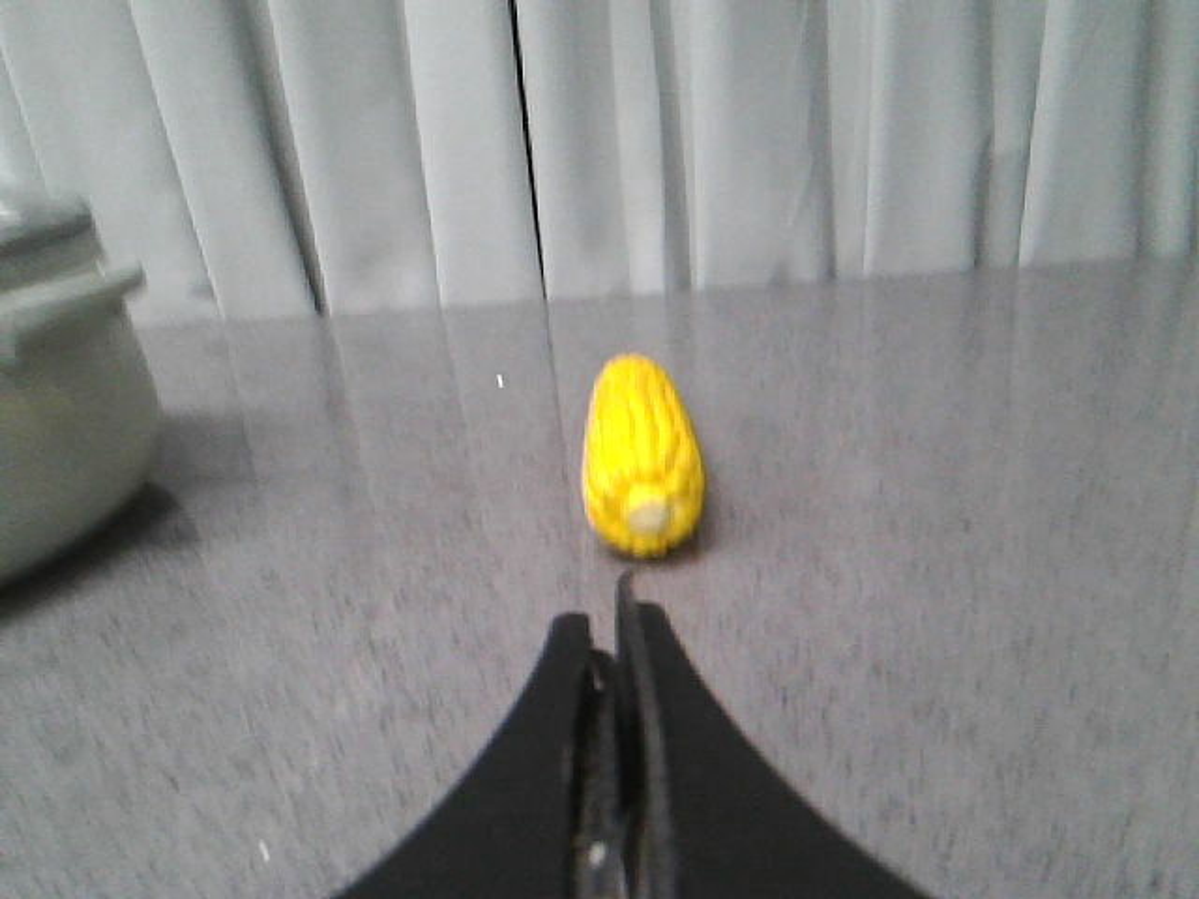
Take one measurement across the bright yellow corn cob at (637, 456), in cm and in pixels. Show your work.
True span: about 5.1 cm
Edge pixels: (583, 456), (699, 456)
Apparent span = 699 - 583 = 116 px
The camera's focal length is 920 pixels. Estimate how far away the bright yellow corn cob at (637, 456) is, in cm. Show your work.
Depth = focal length * true span / apparent span = 920 * 5.1 / 116 = 40.4 cm
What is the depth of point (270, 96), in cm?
74.3
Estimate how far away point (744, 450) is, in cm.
47.7
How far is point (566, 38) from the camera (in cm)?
70.2
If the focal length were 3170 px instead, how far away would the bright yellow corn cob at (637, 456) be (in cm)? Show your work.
Depth = focal length * true span / apparent span = 3170 * 5.1 / 116 = 139.4 cm
